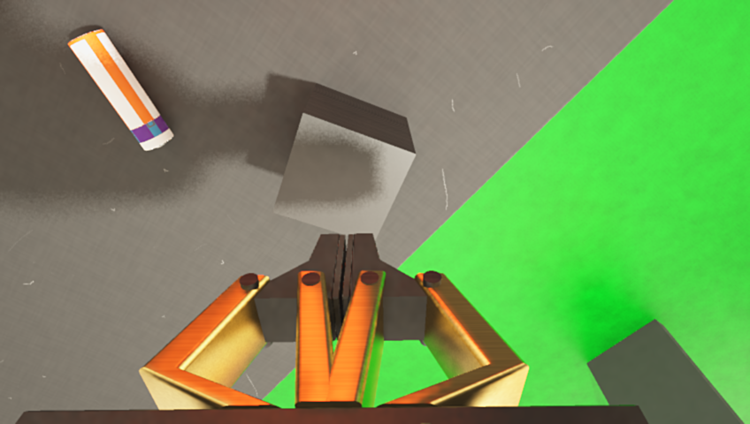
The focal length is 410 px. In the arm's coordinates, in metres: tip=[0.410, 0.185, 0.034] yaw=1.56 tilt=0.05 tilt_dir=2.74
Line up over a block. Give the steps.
Block: pixel (345, 164)
Going straight down, the gripper lands at: (353, 185)
Offset right in the picture: about -0.002 m
Offset up in the picture: about 0.009 m
Picture right, in the arm's axes = (cos(yaw), sin(yaw)) = (cos(1.56), sin(1.56)) = (0.011, 1.000)
Picture up, in the arm's axes = (-sin(yaw), cos(yaw)) = (-1.000, 0.011)
Move = offset right * picture right + offset up * picture up = -0.002 * (0.011, 1.000) + 0.009 * (-1.000, 0.011) = (-0.009, -0.002) m
Target = tip + move = (0.410, 0.185) + (-0.009, -0.002) = (0.401, 0.183) m
Distance to move = sqrt((-0.009)^2 + (-0.002)^2) = 0.009 m
Lined up before moving (within 0.02 m)? 0.009 < 0.02, so yes
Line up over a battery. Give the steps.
Battery: pixel (121, 88)
Going straight down, the gripper lands at: (353, 185)
Offset right in the picture: about -0.097 m
Offset up in the picture: about 0.033 m
Picture right, in the arm's axes = (cos(yaw), sin(yaw)) = (cos(1.56), sin(1.56)) = (0.011, 1.000)
Picture up, in the arm's axes = (-sin(yaw), cos(yaw)) = (-1.000, 0.011)
Move = offset right * picture right + offset up * picture up = -0.097 * (0.011, 1.000) + 0.033 * (-1.000, 0.011) = (-0.034, -0.097) m
Target = tip + move = (0.410, 0.185) + (-0.034, -0.097) = (0.376, 0.088) m
Distance to move = sqrt((-0.034)^2 + (-0.097)^2) = 0.103 m
Lined up before moving (within 0.02 m)? 0.103 >= 0.02, so no
